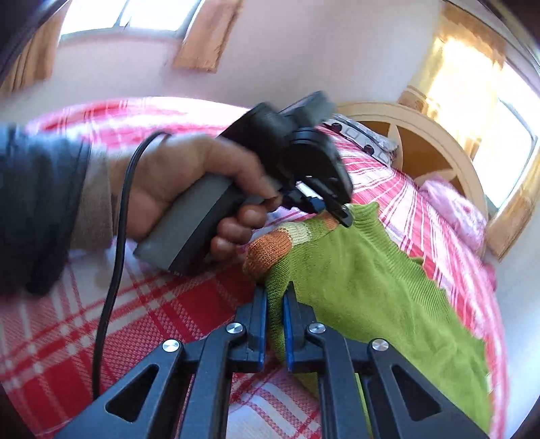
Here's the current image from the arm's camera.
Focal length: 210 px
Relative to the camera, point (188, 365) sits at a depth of 0.062 metres.
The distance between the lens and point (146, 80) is 0.885 metres.
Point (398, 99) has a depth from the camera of 1.185 metres.
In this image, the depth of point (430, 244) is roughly 0.446 metres.
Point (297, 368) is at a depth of 0.066 metres.
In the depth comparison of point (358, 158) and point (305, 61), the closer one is point (358, 158).
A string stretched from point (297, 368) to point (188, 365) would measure 0.041 metres.
